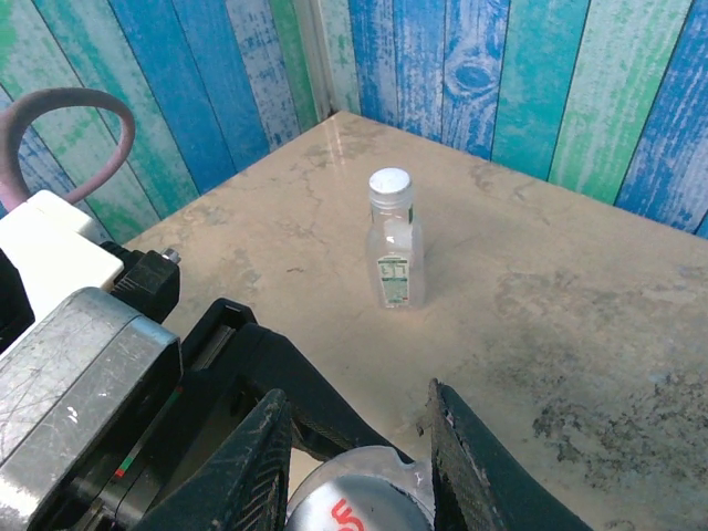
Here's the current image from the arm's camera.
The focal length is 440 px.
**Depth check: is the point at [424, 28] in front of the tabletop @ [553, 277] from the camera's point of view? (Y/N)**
N

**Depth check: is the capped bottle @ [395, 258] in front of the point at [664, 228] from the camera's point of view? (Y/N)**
Y

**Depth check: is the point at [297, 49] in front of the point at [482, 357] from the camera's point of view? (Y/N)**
N

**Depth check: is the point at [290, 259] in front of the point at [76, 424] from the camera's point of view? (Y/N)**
N

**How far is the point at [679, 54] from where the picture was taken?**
about 43.7cm

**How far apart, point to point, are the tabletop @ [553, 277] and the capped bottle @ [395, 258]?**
about 19.8cm

